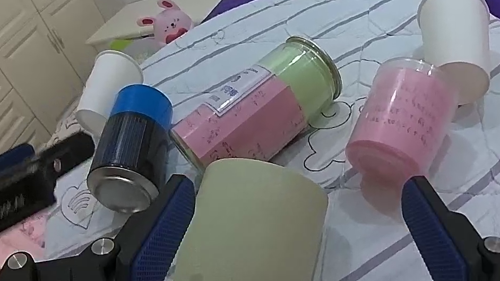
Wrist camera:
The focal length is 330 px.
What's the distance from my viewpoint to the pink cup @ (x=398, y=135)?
185 millimetres, roughly.
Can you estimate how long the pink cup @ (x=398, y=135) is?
It comes to about 86 millimetres.
